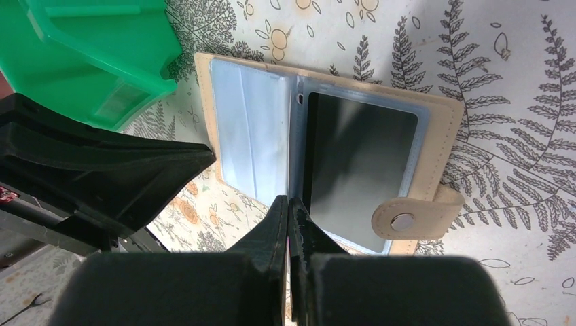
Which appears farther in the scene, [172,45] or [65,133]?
[172,45]

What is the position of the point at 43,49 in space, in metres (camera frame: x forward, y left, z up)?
(0.228, 0.194, 0.092)

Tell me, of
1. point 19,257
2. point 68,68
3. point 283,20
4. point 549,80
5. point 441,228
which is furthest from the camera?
point 68,68

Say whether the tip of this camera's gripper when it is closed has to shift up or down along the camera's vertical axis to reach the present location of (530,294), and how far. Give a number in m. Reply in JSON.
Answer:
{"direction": "down", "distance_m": 0.041}

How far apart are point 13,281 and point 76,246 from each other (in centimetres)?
247.4

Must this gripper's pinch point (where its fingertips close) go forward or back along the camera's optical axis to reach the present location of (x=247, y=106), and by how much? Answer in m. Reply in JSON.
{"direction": "forward", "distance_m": 0.030}

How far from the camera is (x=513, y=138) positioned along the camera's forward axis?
11.5 centimetres

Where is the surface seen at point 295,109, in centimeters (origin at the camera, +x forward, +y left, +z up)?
(16.0, -0.3, 3.1)

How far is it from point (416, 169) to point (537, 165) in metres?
0.04

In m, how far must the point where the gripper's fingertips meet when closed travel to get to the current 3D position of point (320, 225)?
0.04

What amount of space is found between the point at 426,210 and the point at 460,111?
0.04 m

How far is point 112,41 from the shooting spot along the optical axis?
0.549 ft

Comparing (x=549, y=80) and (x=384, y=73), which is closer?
(x=549, y=80)

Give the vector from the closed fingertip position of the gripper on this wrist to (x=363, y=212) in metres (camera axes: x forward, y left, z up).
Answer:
(0.013, -0.041, -0.007)

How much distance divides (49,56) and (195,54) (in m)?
0.13

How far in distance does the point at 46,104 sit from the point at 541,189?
31.4 cm

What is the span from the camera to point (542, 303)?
0.13 meters

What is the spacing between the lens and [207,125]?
22.0 cm

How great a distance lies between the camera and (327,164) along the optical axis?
164 millimetres

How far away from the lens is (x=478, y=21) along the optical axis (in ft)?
0.35

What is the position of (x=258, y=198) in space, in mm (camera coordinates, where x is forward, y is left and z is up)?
(211, 23, -23)

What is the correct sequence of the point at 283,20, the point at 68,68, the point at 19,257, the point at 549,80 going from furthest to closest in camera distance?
the point at 68,68 > the point at 19,257 > the point at 283,20 > the point at 549,80

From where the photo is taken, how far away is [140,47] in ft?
0.60

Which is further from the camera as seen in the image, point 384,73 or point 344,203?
point 344,203

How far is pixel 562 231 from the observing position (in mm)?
118

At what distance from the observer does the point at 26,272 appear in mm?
1930

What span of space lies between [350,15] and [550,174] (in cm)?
10.4
